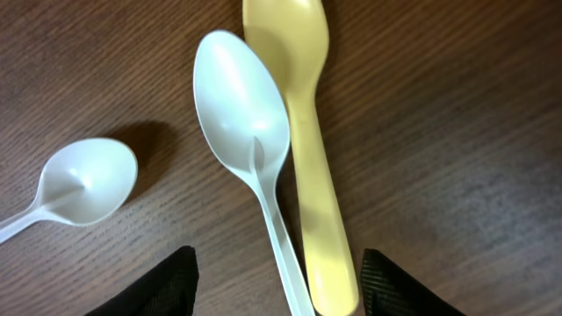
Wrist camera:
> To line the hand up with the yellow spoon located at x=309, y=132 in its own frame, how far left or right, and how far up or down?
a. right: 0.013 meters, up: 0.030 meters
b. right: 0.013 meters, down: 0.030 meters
a
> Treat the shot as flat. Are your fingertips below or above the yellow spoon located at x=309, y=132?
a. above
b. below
b
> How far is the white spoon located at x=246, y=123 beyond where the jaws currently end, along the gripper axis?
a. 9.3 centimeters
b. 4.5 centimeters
b
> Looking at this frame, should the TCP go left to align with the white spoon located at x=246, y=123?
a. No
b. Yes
b
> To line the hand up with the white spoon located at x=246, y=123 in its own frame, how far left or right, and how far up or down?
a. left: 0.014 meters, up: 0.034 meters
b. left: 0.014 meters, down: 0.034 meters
a
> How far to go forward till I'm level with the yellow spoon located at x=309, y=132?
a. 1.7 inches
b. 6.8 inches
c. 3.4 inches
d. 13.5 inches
a
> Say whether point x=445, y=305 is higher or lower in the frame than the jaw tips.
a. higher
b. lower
b
